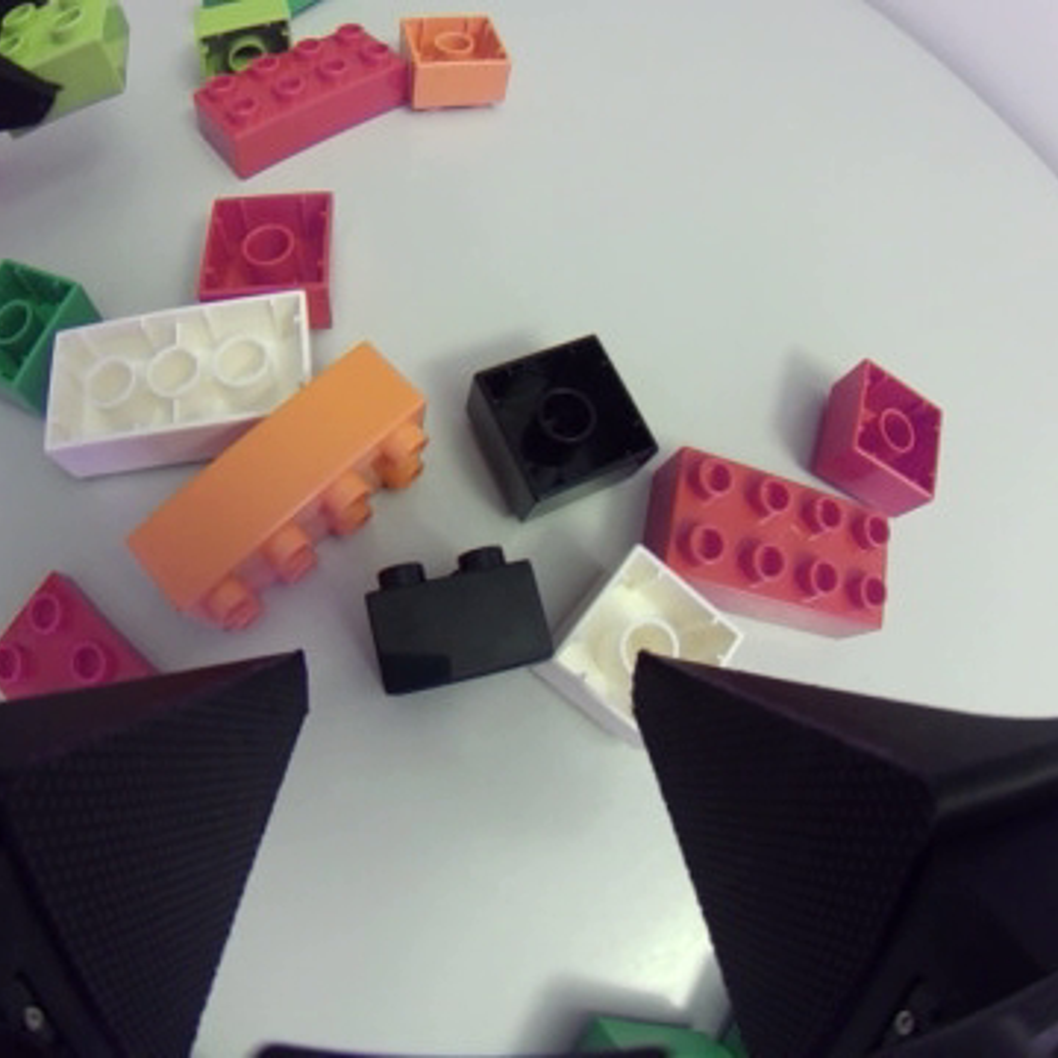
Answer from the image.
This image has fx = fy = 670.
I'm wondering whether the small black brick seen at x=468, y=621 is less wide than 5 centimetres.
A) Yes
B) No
A
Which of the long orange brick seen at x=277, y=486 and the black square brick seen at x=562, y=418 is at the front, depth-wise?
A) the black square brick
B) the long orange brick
B
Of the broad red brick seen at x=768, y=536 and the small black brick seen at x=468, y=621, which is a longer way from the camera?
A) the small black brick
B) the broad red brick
B
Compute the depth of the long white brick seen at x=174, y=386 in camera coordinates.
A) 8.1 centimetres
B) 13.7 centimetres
B
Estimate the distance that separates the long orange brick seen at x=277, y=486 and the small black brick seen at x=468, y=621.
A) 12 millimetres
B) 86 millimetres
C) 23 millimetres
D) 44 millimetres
D
